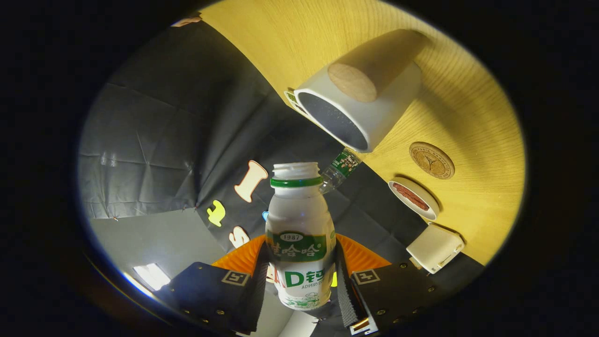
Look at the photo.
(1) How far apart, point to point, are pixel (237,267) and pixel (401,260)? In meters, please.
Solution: 0.966 meters
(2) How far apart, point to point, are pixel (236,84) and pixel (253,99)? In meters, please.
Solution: 0.165 meters
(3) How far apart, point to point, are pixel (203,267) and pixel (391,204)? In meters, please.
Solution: 0.818 meters
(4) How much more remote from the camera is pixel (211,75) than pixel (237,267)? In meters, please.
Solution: 0.402 meters
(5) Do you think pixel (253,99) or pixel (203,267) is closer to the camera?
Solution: Pixel (203,267)
